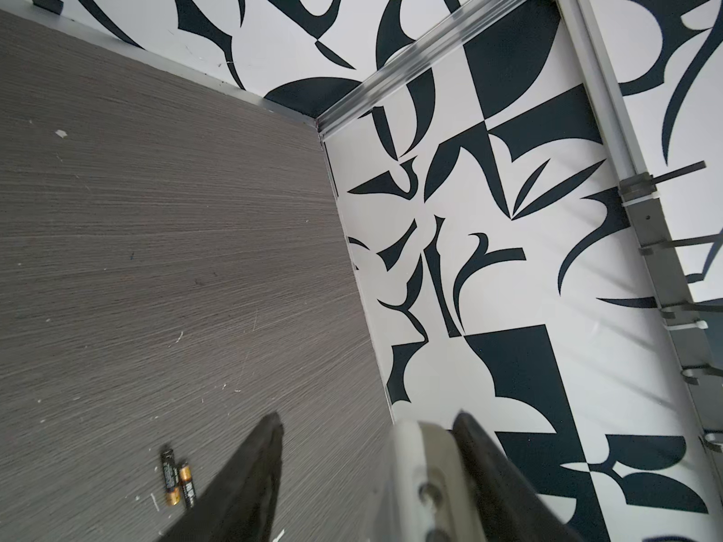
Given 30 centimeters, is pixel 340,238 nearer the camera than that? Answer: Nope
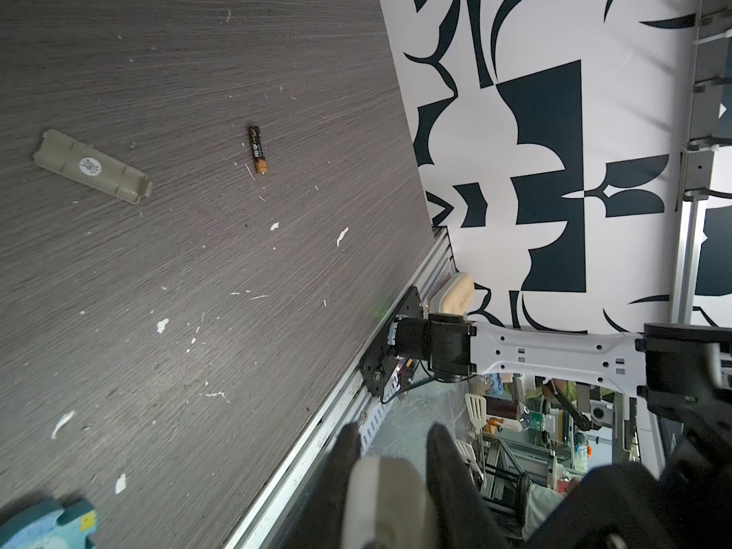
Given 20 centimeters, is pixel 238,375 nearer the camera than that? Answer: Nope
